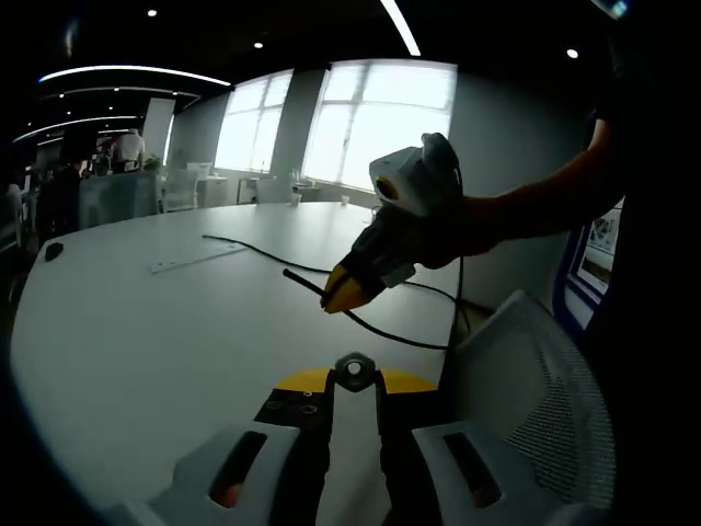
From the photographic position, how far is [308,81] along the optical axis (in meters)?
2.738

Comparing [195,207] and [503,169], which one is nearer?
[503,169]

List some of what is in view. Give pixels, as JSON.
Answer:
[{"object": "strip light", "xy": [401, 27]}]

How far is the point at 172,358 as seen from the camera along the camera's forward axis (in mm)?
217

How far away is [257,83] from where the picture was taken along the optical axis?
3.224 m

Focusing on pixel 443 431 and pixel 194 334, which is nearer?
pixel 443 431

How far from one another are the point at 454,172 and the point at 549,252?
2.551 metres

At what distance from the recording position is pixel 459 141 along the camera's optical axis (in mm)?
2095

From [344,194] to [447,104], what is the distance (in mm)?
1749

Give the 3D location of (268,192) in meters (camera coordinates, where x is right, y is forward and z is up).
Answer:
(-0.608, 1.510, 0.517)

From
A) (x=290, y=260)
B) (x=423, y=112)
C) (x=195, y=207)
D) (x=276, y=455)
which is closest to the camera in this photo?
(x=276, y=455)

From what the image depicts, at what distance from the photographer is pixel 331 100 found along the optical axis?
2.710 meters

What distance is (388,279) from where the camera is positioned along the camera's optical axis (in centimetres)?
21.8

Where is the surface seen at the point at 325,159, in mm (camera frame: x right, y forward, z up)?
(-396, 2956, 1463)

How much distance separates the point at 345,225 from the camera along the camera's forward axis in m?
1.208

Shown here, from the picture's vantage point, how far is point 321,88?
8.782ft

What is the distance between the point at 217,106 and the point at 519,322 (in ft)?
20.636

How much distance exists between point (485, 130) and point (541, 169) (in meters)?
0.751
